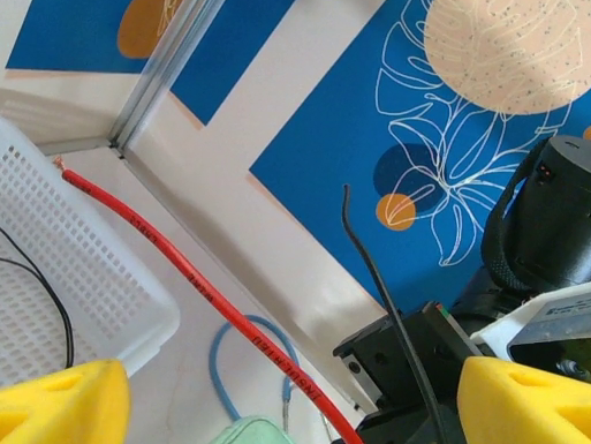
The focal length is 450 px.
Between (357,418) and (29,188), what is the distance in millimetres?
592

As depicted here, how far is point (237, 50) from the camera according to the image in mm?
742

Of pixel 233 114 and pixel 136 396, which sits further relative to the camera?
pixel 233 114

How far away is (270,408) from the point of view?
0.63 metres

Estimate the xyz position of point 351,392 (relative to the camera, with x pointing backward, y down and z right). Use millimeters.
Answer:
(-797, 297, 98)

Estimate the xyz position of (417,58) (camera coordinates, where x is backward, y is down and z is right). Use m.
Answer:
(-0.648, -0.235, 0.175)

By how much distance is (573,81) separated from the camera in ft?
1.93

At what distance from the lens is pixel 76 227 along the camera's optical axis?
20.30 inches

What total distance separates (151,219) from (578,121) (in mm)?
642

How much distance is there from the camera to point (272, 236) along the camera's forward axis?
80.9cm

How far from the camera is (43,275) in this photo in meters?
0.53

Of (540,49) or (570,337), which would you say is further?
(540,49)

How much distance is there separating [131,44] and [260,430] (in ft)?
1.94

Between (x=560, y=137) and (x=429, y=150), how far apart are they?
47.2 cm

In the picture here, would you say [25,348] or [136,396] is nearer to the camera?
[25,348]

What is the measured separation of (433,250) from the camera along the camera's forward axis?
2.330 ft

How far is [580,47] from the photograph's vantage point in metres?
0.58

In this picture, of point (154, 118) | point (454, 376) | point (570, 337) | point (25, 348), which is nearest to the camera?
point (570, 337)

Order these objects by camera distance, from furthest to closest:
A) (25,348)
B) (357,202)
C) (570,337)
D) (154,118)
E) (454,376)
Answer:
(154,118) → (357,202) → (25,348) → (454,376) → (570,337)

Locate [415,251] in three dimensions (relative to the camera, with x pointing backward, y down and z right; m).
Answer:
(-0.722, 0.047, 0.189)

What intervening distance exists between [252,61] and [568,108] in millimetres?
468

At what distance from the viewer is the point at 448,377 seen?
16.1 cm

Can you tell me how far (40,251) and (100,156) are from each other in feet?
0.93
